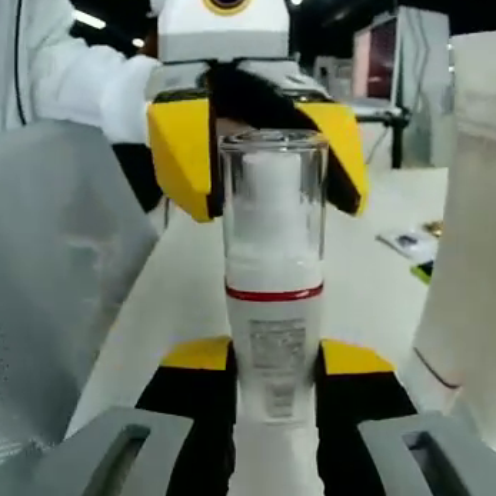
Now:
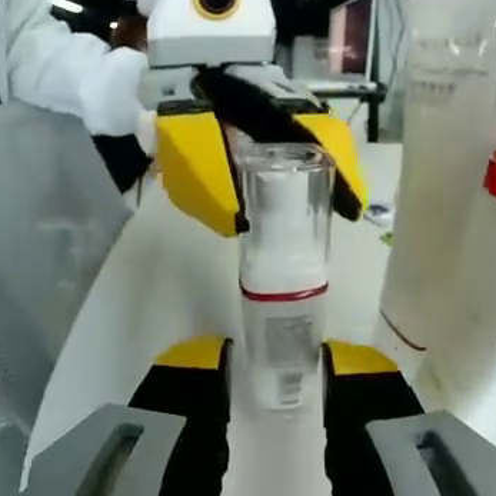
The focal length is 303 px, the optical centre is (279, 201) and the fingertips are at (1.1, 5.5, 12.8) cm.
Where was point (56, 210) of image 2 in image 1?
[78, 226]
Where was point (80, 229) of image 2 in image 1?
[103, 246]
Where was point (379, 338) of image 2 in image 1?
[410, 372]
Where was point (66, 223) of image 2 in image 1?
[88, 241]
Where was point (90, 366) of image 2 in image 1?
[117, 392]
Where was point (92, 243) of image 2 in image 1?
[113, 260]
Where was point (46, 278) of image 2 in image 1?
[68, 295]
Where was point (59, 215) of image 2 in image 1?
[81, 231]
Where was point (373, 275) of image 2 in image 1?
[408, 314]
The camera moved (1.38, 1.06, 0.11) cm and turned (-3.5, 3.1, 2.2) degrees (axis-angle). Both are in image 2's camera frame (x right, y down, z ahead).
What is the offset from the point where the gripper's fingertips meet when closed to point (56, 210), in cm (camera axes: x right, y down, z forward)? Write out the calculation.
In image 1: (78, 226)
Lens distortion: too large to triangulate
Depth ≈ 23.8 cm
Right of the camera ≈ -21.9 cm
Down from the camera ≈ 0.9 cm
Offset = (right, down, depth) - fingertips = (-21.9, 0.9, 23.8) - (1.1, 5.5, 12.8) = (-23.0, -4.6, 11.0) cm
If I closed now, would that point be between the fingertips? no
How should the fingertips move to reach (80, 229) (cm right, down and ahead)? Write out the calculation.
In image 1: (103, 246)
Lens distortion: too large to triangulate
Depth ≈ 26.0 cm
Right of the camera ≈ -20.3 cm
Down from the camera ≈ 2.9 cm
Offset = (right, down, depth) - fingertips = (-20.3, 2.9, 26.0) - (1.1, 5.5, 12.8) = (-21.4, -2.6, 13.2) cm
If I closed now, would that point be between the fingertips? no
